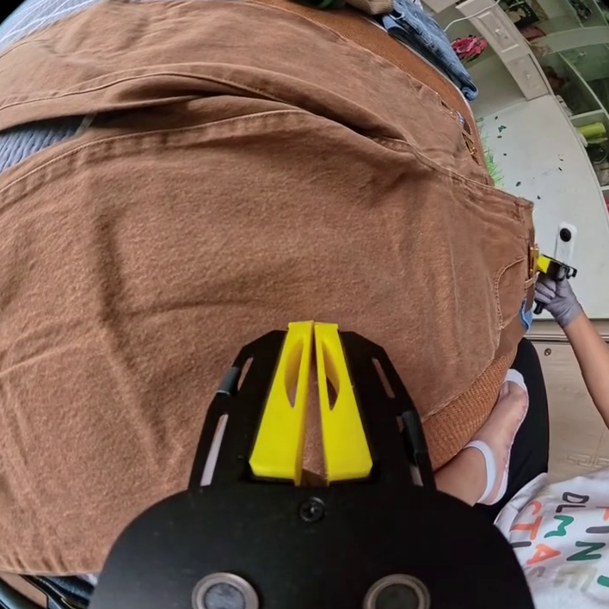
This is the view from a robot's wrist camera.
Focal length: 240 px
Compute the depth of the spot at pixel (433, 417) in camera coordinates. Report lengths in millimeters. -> approx. 451 millimeters
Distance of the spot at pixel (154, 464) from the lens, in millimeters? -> approx. 215 millimeters
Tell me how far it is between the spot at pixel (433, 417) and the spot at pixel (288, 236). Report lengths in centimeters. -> approx. 47.5 centimeters
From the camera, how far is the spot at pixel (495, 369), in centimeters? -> approx. 57.5 centimeters
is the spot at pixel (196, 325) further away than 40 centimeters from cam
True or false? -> false
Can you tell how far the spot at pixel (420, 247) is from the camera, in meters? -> approx. 0.455 meters
